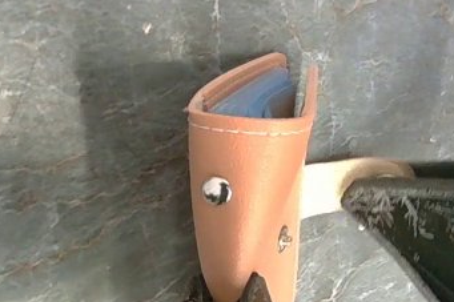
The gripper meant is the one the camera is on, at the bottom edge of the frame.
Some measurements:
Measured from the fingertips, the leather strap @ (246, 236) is 3.7 centimeters away.
